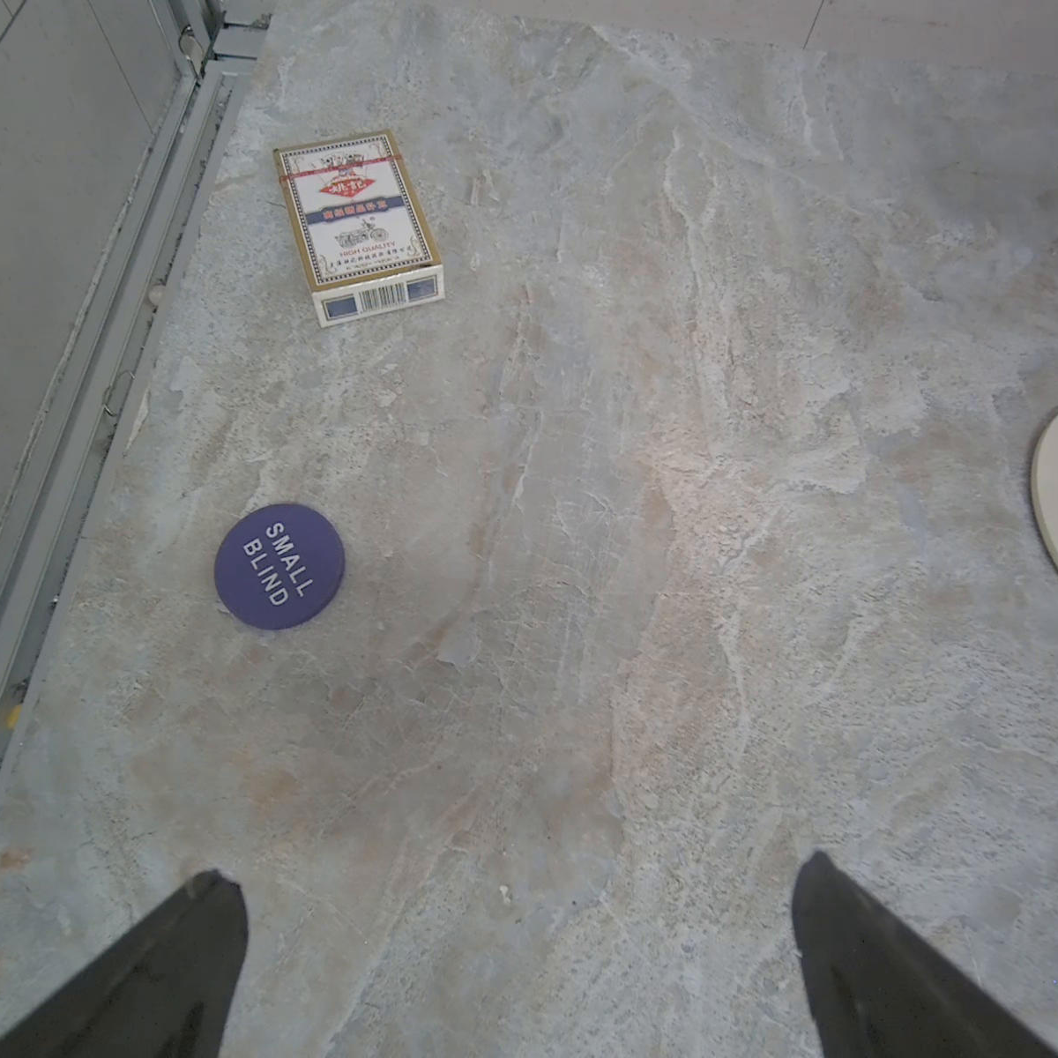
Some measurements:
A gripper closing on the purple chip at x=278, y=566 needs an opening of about 4.8 centimeters.
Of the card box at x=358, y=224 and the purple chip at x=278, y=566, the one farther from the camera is the card box.
